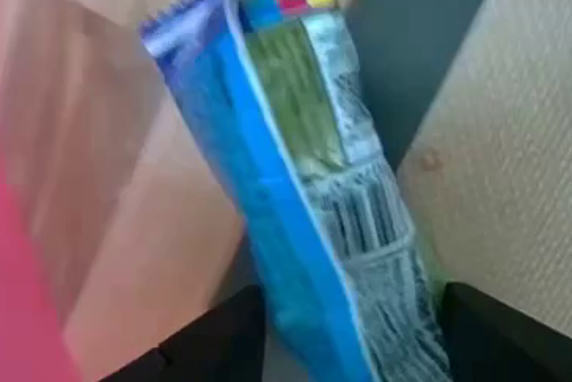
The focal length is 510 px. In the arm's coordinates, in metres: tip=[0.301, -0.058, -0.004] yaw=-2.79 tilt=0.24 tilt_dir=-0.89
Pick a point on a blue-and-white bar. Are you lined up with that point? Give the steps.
Blue-and-white bar: at (324, 231)
Spot straight below the gripper: (359, 309)
Offset right in the picture: about -0.006 m
Offset up in the picture: about 0.020 m
Picture right, in the arm's axes = (cos(yaw), sin(yaw)) = (cos(-2.79), sin(-2.79)) = (-0.939, -0.344)
Picture up, in the arm's axes = (-sin(yaw), cos(yaw)) = (0.344, -0.939)
Move = offset right * picture right + offset up * picture up = -0.006 * (-0.939, -0.344) + 0.020 * (0.344, -0.939) = (0.013, -0.017) m
Target = tip + move = (0.301, -0.058) + (0.013, -0.017) = (0.314, -0.075) m
Distance to move = sqrt(0.013^2 + (-0.017)^2) = 0.021 m
Lined up (within 0.02 m)? 0.021 >= 0.02, so no
